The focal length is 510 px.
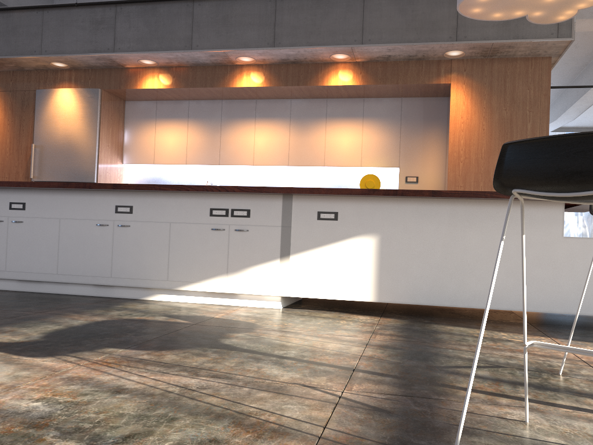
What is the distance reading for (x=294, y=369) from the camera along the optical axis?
2.19 meters

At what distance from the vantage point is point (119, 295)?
14.4ft

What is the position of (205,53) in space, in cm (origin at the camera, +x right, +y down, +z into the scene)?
(-133, -213, 604)

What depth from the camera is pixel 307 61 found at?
617 centimetres

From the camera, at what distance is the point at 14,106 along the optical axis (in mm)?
7002

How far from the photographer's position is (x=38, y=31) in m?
6.39

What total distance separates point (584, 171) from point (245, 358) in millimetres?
1661

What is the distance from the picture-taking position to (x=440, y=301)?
3828 millimetres

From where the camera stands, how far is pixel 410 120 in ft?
21.4

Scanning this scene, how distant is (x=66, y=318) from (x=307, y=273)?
1712mm

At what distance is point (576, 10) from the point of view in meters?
4.46

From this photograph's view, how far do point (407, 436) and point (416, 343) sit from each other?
4.77 feet

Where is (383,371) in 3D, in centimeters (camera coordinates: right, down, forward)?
(28, 60, 223)

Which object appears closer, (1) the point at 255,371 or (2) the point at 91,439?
(2) the point at 91,439

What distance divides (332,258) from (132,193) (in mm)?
1781

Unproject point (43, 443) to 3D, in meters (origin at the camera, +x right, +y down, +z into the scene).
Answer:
(-0.71, 0.54, 1.33)

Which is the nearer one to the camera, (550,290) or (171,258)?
(550,290)

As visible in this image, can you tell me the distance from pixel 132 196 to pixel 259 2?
9.60 feet

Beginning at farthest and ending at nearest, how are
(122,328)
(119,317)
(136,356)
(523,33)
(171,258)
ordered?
(523,33) → (171,258) → (119,317) → (122,328) → (136,356)

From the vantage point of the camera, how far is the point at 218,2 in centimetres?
595

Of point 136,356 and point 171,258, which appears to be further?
point 171,258

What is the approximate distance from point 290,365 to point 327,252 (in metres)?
1.79

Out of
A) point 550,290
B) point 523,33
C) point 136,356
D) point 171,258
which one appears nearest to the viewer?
point 136,356
